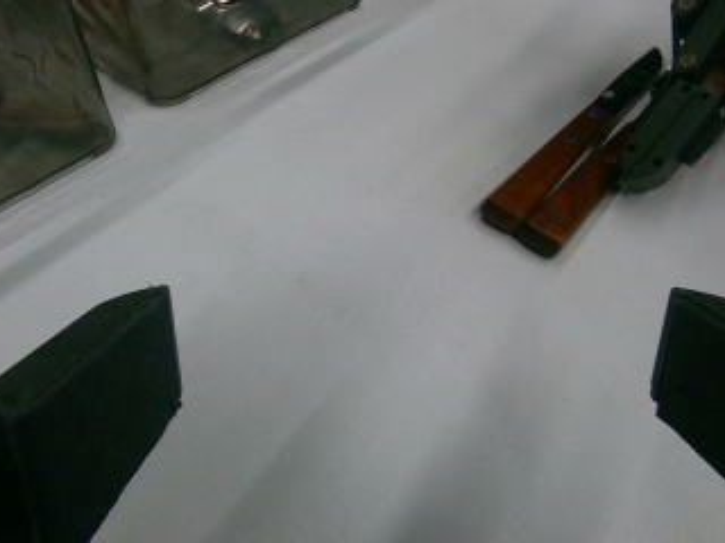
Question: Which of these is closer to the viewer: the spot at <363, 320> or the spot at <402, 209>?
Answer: The spot at <363, 320>

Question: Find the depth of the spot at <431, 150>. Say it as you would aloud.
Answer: Twenty-one centimetres

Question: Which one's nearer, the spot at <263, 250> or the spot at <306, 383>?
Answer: The spot at <306, 383>

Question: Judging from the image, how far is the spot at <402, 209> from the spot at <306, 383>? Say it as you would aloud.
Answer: Eight centimetres

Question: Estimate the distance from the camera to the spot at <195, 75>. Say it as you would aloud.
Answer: Twenty-one centimetres

